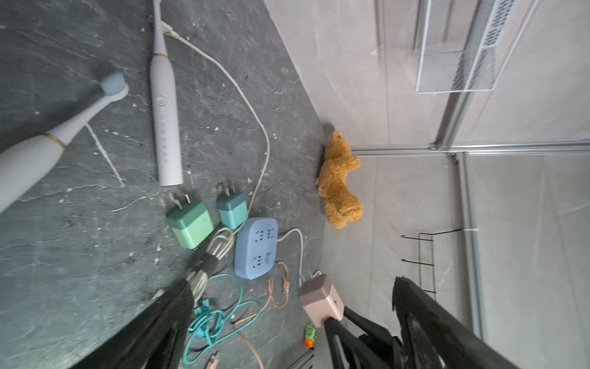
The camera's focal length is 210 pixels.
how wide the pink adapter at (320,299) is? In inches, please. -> 1.7 inches
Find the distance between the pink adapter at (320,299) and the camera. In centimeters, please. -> 23.9 centimeters
